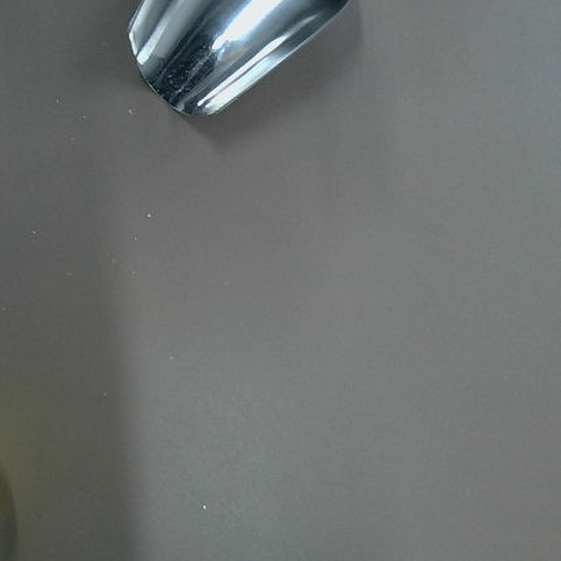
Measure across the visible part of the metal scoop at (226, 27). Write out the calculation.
True size ≈ 10.7 cm
Edge pixels: (129, 27), (322, 27)
Size in pixels = 322 - 129 = 193 px
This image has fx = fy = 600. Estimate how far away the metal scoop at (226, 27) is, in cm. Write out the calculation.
Depth = focal length × true size / size in pixels = 600 × 10.7 / 193 = 33.3 cm
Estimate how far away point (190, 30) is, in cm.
33.3
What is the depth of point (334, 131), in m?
0.35
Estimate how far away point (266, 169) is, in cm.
35.6
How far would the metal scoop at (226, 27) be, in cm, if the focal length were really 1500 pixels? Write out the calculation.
Depth = focal length × true size / size in pixels = 1500 × 10.7 / 193 = 83.2 cm
